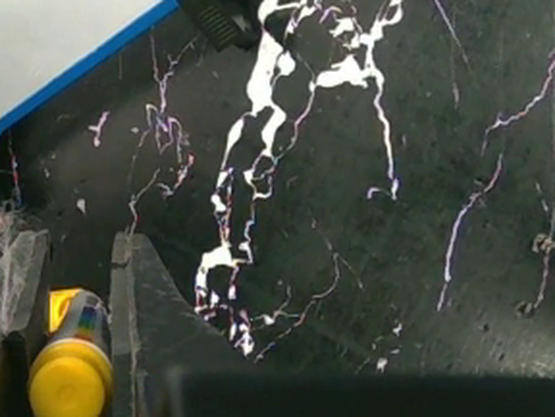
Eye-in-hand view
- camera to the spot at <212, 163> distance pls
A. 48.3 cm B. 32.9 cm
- B. 32.9 cm
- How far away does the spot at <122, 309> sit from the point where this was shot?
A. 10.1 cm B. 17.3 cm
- A. 10.1 cm
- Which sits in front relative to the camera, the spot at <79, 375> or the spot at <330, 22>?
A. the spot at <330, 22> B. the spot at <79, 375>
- B. the spot at <79, 375>
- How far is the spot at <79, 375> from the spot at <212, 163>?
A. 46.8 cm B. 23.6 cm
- B. 23.6 cm
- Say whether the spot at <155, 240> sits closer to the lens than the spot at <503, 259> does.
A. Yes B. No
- B. No
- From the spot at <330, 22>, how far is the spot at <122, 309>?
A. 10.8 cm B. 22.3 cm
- B. 22.3 cm
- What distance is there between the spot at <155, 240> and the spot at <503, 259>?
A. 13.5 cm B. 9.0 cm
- A. 13.5 cm
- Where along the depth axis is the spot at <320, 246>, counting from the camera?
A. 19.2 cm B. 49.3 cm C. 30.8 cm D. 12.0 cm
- C. 30.8 cm
